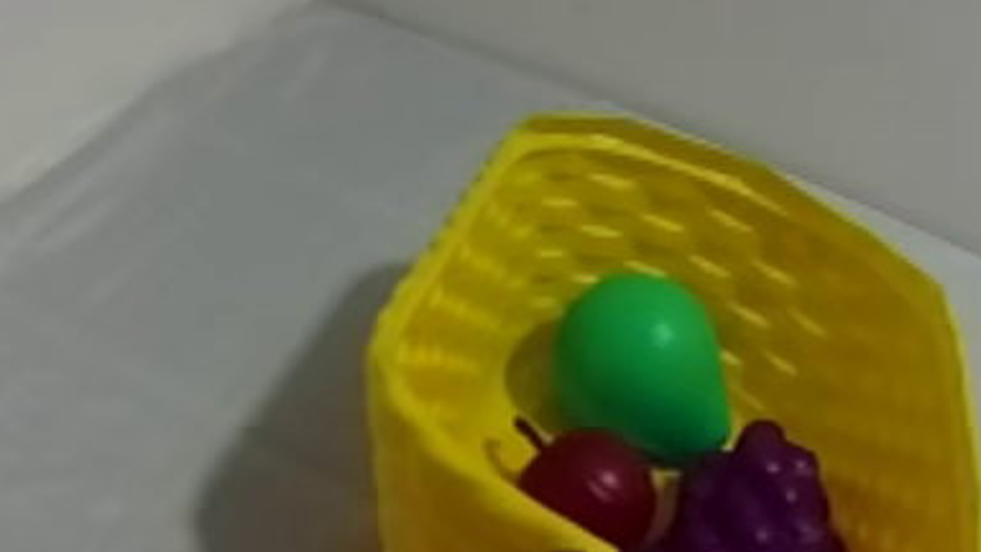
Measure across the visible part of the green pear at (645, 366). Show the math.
Actual size ≈ 6.7 cm
Edge pixels: (550, 377), (720, 359)
Size in pixels = √((720 - 550)² + (377 - 359)²) = 171 px
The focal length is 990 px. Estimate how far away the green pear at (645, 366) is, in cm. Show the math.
Distance = focal length × actual size / size in pixels = 990 × 6.7 / 171 = 38.8 cm
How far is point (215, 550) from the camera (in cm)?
32.0
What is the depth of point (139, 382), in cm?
37.1
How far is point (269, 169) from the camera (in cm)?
50.9
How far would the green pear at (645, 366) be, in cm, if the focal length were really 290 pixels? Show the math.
Distance = focal length × actual size / size in pixels = 290 × 6.7 / 171 = 11.4 cm
